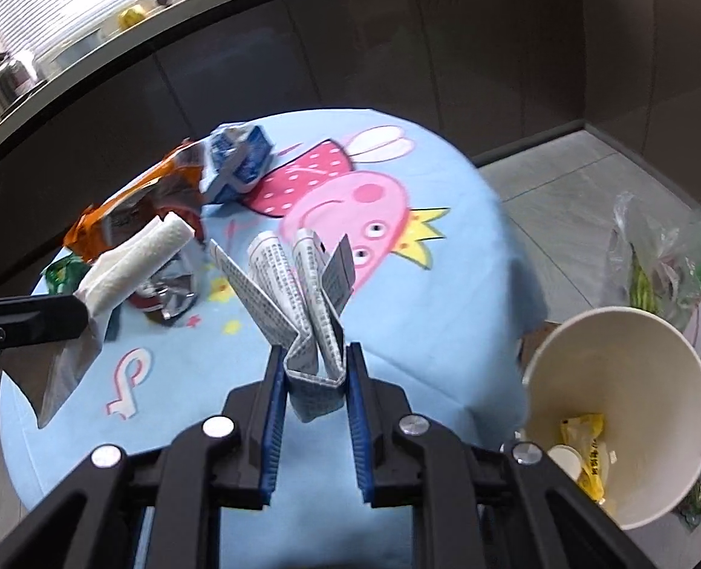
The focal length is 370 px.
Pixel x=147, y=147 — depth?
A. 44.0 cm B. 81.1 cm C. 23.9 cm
B. 81.1 cm

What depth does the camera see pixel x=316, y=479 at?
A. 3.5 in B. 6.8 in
B. 6.8 in

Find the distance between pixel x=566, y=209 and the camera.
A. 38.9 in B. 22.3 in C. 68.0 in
A. 38.9 in

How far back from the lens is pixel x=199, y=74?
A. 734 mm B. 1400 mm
A. 734 mm

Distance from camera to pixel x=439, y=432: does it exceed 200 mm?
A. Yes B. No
B. No

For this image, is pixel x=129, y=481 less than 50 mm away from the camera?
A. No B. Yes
A. No

